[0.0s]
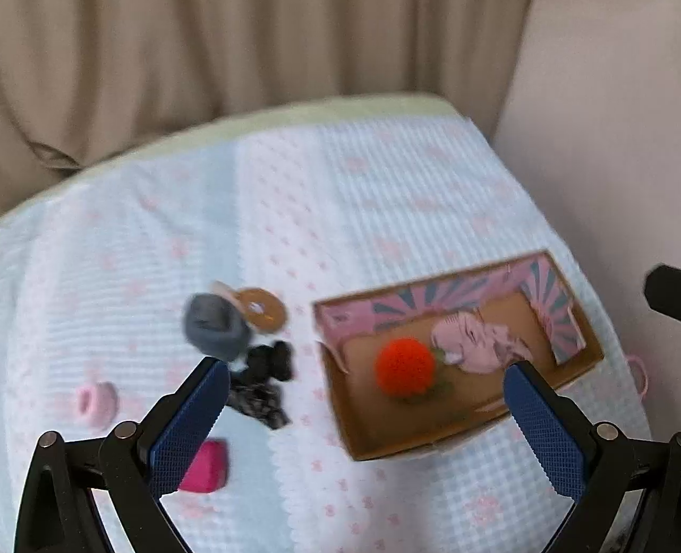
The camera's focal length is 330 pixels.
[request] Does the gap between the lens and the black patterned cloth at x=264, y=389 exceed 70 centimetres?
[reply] No
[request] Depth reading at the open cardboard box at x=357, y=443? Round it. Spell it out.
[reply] Thirty centimetres
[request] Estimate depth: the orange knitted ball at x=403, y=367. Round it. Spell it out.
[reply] Thirty-three centimetres
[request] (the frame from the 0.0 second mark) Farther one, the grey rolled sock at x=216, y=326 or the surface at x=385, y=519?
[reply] The grey rolled sock at x=216, y=326
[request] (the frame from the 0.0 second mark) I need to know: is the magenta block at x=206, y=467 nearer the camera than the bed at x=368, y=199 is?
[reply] Yes
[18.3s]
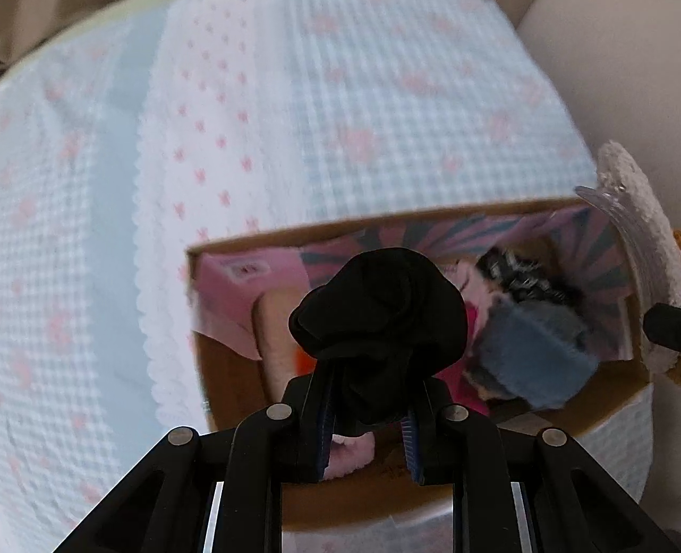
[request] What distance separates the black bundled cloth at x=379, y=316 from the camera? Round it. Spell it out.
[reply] Nine centimetres
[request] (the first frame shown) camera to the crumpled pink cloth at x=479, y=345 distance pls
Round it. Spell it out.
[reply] Thirty-seven centimetres
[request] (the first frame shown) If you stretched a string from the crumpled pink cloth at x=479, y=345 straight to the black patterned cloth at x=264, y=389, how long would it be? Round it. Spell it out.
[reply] Twenty-seven centimetres
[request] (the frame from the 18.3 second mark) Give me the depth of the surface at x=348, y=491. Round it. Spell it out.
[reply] Seventeen centimetres
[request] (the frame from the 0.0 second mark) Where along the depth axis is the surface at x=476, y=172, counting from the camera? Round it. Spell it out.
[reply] Fifty-eight centimetres
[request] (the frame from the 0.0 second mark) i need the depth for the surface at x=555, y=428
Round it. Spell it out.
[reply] Seven centimetres
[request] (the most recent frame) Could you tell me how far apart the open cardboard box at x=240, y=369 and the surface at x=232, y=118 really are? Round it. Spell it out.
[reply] Twenty-one centimetres
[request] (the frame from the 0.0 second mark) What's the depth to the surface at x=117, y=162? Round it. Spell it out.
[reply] Sixty-four centimetres
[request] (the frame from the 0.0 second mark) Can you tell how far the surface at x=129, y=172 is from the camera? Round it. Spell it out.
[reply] Sixty-one centimetres
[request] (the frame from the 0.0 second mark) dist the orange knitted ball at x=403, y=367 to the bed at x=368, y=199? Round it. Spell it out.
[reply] Thirty centimetres
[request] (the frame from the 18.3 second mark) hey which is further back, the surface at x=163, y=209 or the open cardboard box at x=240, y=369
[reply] The surface at x=163, y=209
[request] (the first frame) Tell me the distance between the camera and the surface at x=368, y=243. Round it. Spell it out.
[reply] Forty-eight centimetres
